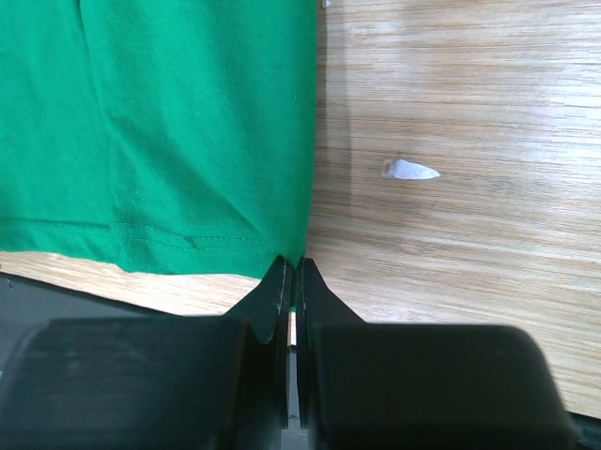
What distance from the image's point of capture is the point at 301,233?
0.148m

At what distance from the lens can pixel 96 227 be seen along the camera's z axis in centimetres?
19.1

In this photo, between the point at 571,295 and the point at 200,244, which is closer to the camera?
the point at 571,295

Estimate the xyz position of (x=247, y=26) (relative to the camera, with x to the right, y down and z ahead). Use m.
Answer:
(-0.018, -0.067, 0.123)

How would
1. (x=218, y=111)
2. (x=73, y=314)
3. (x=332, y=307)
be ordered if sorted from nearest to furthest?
(x=332, y=307), (x=218, y=111), (x=73, y=314)

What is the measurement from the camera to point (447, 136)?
0.121 m

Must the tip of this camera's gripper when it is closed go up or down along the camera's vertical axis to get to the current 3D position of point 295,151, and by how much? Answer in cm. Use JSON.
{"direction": "up", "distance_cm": 4.5}

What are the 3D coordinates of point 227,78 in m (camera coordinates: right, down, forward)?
(-0.027, -0.052, 0.131)

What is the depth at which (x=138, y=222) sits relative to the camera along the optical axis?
0.571ft

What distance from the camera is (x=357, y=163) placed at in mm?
135

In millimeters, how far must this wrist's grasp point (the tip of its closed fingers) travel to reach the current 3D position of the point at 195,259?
50

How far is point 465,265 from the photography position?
13.7 centimetres

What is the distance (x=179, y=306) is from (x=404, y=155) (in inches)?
5.68

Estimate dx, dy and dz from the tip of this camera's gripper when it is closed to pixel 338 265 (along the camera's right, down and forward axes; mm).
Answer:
(18, 0, 7)

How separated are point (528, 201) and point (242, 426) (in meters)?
0.116

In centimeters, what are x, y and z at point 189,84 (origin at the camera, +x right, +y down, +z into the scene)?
(-4.3, -5.3, 13.9)

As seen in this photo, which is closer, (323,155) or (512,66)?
(512,66)

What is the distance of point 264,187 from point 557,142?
0.323 feet

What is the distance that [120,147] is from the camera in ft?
0.528

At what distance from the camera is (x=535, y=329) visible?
0.453 ft

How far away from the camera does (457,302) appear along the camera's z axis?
5.69 inches

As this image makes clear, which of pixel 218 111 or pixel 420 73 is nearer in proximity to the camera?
pixel 420 73

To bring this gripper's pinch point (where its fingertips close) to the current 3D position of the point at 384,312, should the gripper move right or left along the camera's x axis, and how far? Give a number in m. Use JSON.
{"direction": "right", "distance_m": 0.038}

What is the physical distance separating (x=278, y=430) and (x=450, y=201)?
0.093 metres

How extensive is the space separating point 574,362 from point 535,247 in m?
0.052

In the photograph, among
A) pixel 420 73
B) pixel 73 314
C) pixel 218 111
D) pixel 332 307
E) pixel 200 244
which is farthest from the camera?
pixel 73 314

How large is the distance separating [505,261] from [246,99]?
110 mm
